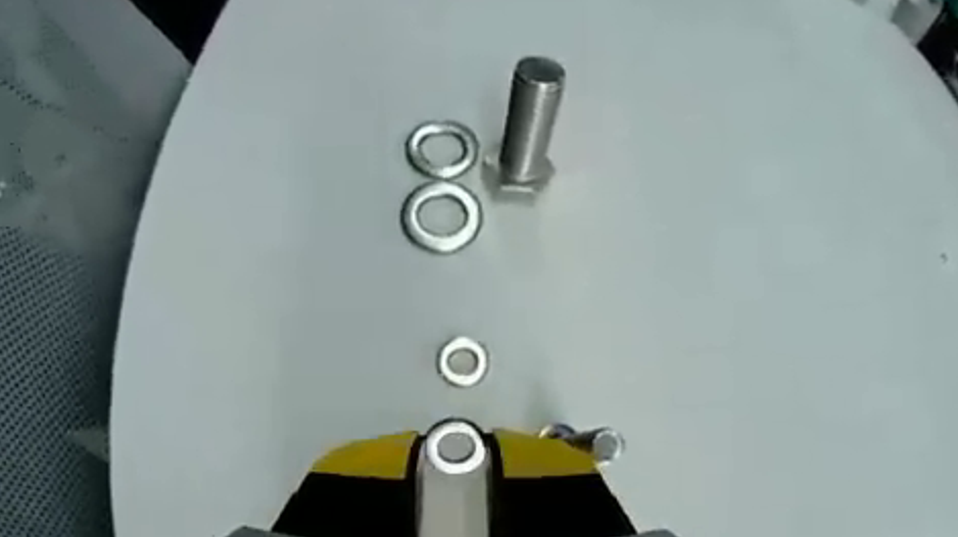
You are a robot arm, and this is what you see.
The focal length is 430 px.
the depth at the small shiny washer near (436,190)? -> Relative to the camera, the small shiny washer near (436,190) sits at a depth of 201 millimeters.
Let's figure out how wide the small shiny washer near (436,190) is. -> To fit around the small shiny washer near (436,190), the fingers should spread 36 millimeters.
